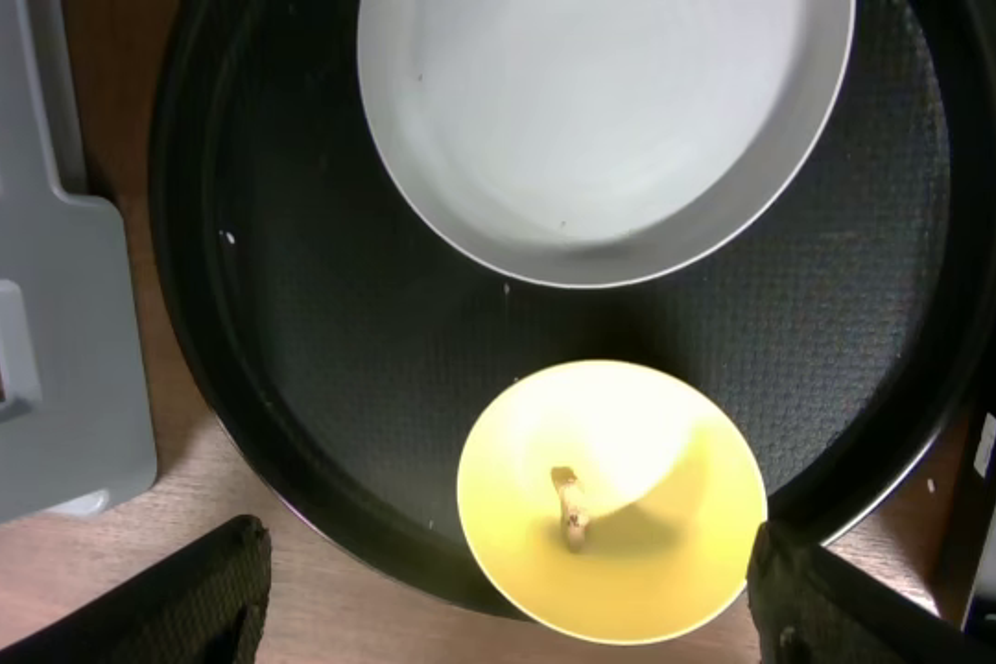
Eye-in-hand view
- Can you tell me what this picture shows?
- A view from above of a round black tray on a wooden surface, with a pale grey bowl and a yellow bowl holding a small light-brown piece of something, and dark gripper fingers at the bottom edge.
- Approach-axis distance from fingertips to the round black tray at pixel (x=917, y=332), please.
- Looking down the gripper's axis, the fingertips are behind the round black tray at pixel (x=917, y=332) by 5.7 inches.
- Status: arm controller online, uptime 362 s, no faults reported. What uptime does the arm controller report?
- The arm controller reports an uptime of 362 s.
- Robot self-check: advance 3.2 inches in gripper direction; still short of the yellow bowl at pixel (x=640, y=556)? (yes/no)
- Yes.
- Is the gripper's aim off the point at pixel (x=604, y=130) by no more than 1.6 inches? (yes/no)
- No.
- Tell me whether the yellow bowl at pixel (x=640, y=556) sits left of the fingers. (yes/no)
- No.
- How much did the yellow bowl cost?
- Can't tell from the photo.
